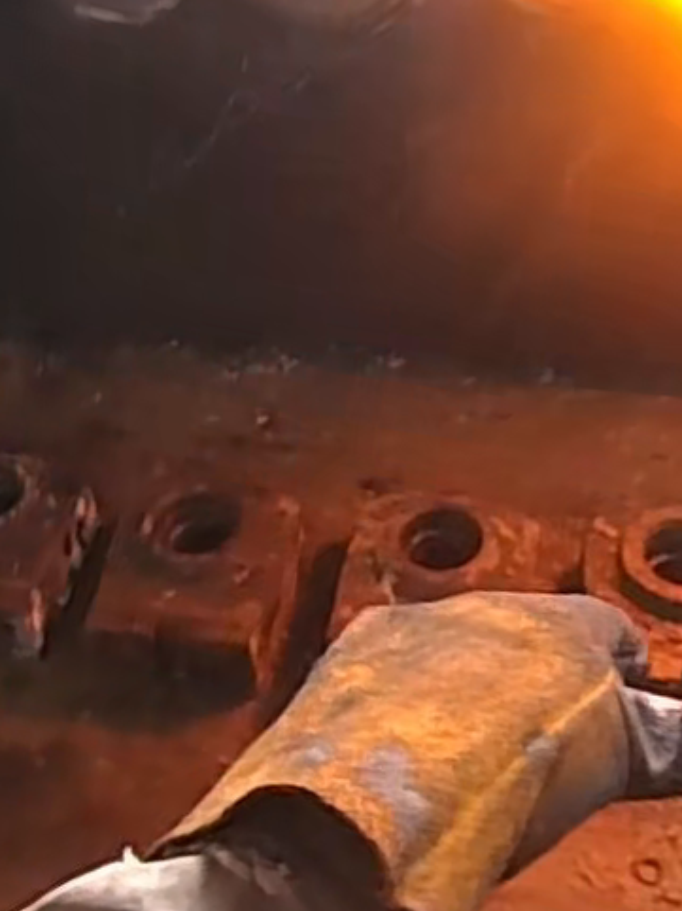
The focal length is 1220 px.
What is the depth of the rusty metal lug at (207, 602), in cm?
100.5
